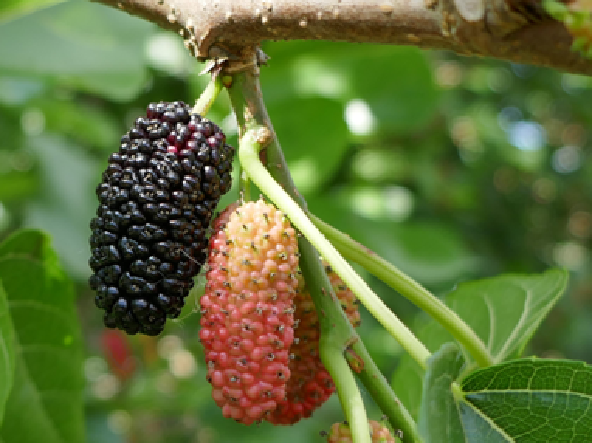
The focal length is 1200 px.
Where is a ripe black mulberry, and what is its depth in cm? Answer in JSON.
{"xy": [155, 217], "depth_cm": 11.9}
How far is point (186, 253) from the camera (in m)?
0.120
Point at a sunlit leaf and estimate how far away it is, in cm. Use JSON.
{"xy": [490, 318], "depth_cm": 15.6}
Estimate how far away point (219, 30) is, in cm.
12.4
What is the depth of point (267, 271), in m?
0.115
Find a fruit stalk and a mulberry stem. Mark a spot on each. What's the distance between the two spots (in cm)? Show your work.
Fruit stalk: pixel (299, 214), depth ≈ 11.6 cm
Mulberry stem: pixel (321, 281), depth ≈ 12.2 cm
Gap across the image ≈ 0.8 cm
Depth gap = 12.2 − 11.6 = 0.6 cm
Total distance = √(gap across the image² + depth gap²) = √(0.8² + 0.6²) = 1.0 cm
